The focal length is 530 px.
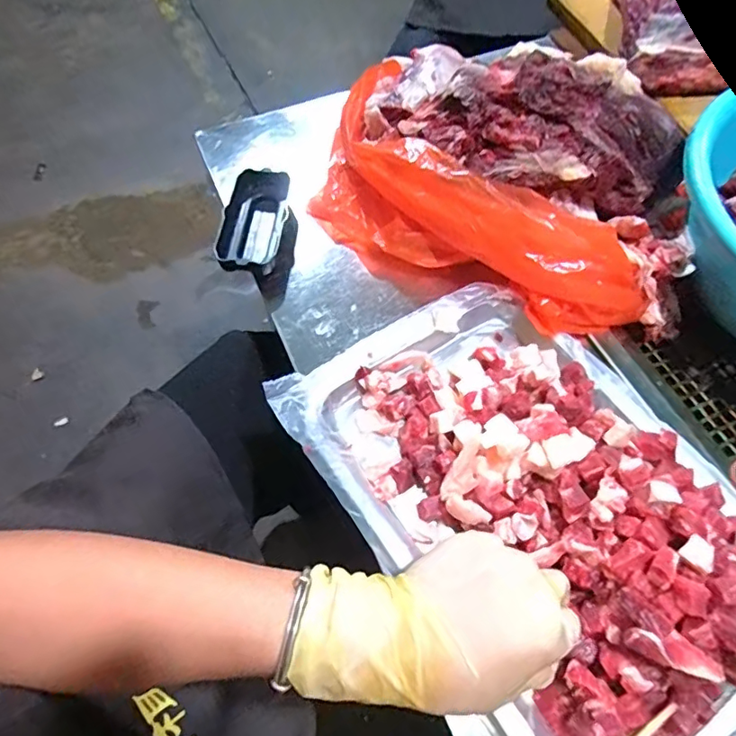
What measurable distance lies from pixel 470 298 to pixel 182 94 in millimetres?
1404

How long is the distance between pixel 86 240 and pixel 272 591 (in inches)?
47.61

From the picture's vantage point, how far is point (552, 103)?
0.423 m

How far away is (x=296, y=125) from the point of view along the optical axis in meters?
0.587

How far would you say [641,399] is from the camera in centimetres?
38.6

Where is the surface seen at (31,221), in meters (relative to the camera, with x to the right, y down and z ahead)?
(-0.740, -0.322, 1.173)

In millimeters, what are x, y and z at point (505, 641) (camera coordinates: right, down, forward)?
(63, 127, 246)

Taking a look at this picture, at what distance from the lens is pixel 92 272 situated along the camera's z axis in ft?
3.926

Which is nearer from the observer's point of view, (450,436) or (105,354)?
(450,436)

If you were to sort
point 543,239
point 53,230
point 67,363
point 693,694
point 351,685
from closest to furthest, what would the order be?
point 351,685
point 693,694
point 543,239
point 67,363
point 53,230

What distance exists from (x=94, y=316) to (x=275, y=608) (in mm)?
1010

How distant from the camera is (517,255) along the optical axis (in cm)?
40.3

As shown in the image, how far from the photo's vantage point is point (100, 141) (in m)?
1.422

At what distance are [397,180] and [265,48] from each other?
1415mm

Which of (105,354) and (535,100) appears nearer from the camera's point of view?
(535,100)

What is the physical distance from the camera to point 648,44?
532mm

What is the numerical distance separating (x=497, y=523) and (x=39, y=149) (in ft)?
4.982

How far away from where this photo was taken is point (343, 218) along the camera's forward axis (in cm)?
47.8

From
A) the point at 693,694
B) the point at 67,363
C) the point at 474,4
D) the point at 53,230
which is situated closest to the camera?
the point at 693,694

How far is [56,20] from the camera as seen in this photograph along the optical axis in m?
1.507

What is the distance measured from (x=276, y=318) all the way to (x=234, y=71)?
142.6cm

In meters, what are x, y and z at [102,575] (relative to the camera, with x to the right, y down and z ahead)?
(-0.127, 0.099, 0.254)

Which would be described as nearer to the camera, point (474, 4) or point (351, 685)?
point (351, 685)
